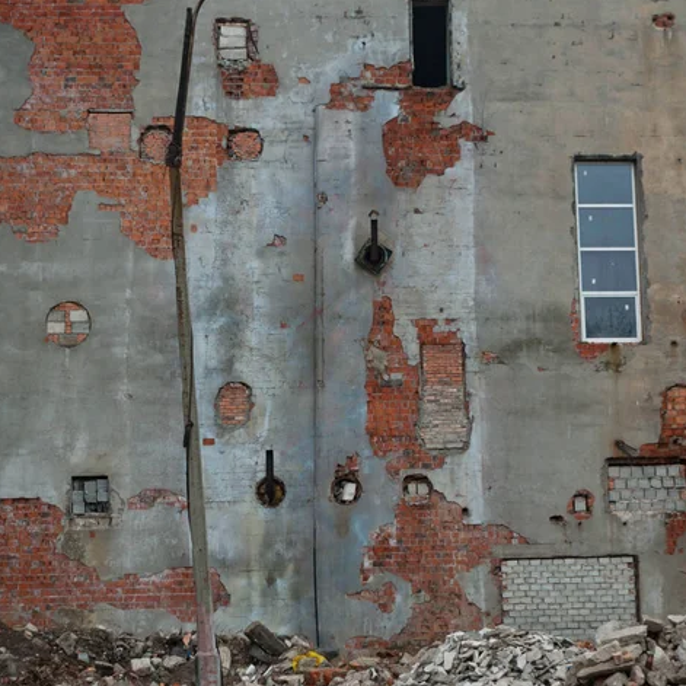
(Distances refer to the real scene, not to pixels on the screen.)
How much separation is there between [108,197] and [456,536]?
6.32 meters

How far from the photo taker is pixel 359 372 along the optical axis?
57.6ft

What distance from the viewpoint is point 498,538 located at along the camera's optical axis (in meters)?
17.4

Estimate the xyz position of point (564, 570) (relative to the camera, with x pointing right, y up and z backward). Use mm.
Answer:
(2841, -2916, -17453)

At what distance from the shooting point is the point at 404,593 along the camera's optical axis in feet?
56.4

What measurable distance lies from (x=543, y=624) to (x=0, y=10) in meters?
10.7

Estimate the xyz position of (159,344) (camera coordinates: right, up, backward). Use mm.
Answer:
(-2378, -19, -17693)

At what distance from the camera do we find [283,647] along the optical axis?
1679 cm

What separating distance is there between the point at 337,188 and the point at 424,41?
269cm

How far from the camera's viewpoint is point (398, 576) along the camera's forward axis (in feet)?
56.5

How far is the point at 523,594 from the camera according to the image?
17.4 metres

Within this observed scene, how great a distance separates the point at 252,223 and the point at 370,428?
311 cm

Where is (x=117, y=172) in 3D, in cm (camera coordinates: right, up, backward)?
(-297, 224, -1795)

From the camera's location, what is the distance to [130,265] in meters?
17.8

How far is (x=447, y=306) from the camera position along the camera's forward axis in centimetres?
1775

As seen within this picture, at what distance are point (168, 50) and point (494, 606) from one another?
27.6 ft

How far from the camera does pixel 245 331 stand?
697 inches

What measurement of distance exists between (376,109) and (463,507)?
17.5 feet
